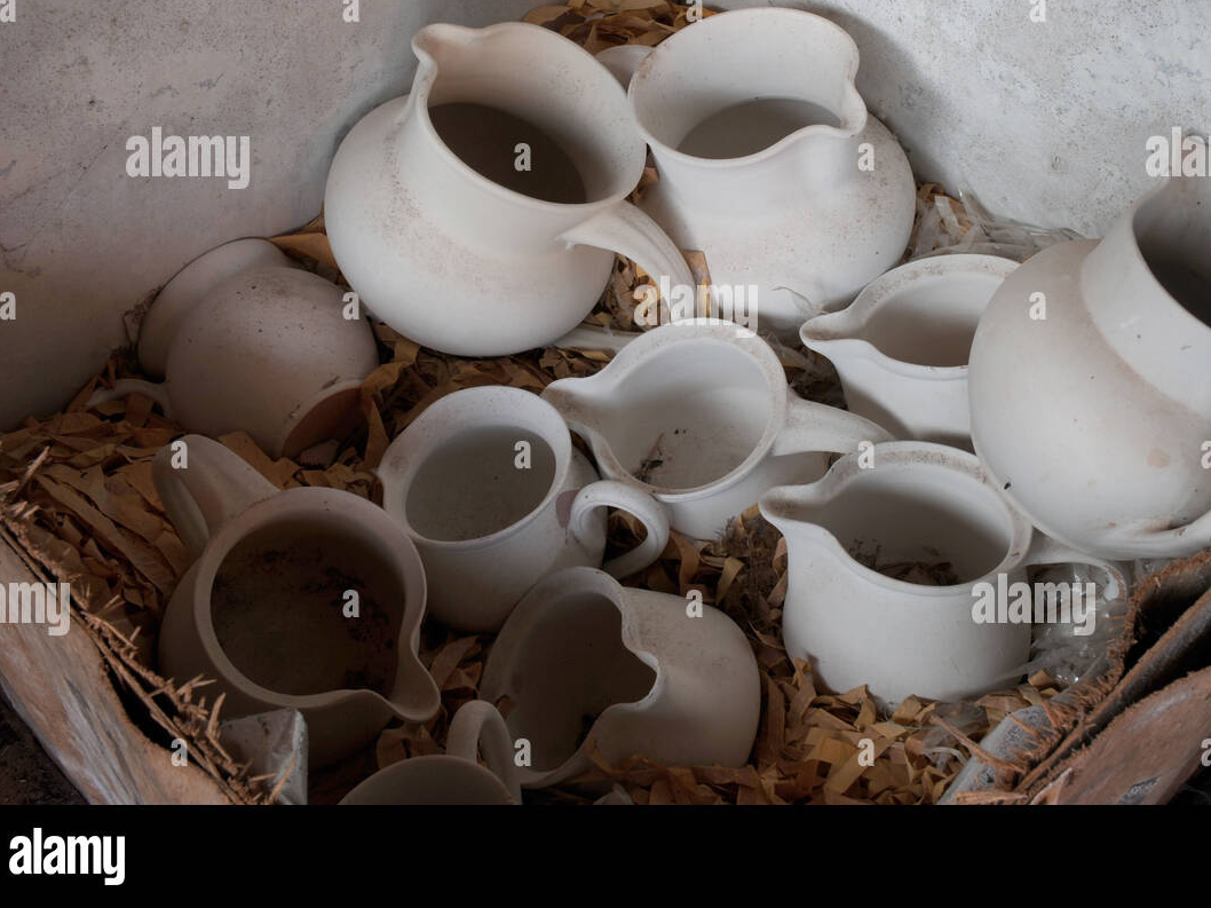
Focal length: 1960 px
**Question:** the depth at the large white pitcher located at x=1155, y=374? (Unit: centimeters) Roughly is fine.
**Answer:** 82 centimetres

**Question:** Camera distance of the rim of jug located at x=738, y=22? (Unit: centimeters) Roughly is fine.
**Answer:** 103 centimetres

**Question:** Depth estimate for pixel x=651, y=394, please. (Unit: centimeters) Roughly is fine.
**Answer:** 101 centimetres

**Question:** does pixel x=395, y=393 sit closer to the lens than pixel x=370, y=724 does
(yes/no)
**Answer:** No

